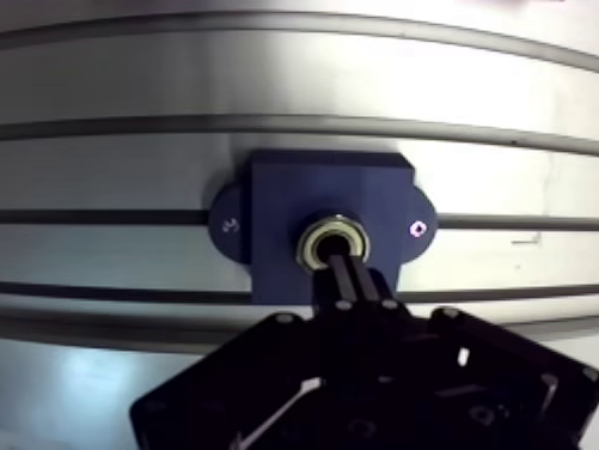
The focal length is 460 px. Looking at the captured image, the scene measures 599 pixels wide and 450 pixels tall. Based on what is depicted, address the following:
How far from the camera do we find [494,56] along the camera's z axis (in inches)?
8.20

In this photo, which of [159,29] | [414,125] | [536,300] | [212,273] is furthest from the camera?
[536,300]

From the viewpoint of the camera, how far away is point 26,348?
0.25 meters

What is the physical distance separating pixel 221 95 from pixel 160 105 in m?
0.03

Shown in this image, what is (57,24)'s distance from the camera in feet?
0.61

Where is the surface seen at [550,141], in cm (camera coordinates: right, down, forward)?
(14.6, -4.8, 23.4)

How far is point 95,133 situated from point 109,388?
0.16 metres

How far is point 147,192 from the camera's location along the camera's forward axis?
8.94 inches

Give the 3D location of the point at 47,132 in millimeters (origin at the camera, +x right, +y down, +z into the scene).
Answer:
(-132, -50, 212)

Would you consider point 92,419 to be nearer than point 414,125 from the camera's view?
No

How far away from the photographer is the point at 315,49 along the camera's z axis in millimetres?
203

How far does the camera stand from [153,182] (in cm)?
22.5

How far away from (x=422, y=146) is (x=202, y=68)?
11.5cm

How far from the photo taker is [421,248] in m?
0.24

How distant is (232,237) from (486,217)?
14.4cm

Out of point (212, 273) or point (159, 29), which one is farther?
point (212, 273)

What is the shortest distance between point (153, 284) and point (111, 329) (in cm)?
4.6

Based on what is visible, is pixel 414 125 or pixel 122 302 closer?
pixel 414 125

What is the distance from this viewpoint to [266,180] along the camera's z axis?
0.20m

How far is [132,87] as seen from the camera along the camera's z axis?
204 millimetres

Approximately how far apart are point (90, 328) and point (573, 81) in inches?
12.65

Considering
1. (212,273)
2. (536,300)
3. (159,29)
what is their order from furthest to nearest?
(536,300) → (212,273) → (159,29)

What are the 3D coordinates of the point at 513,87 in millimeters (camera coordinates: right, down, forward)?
(114, -72, 216)
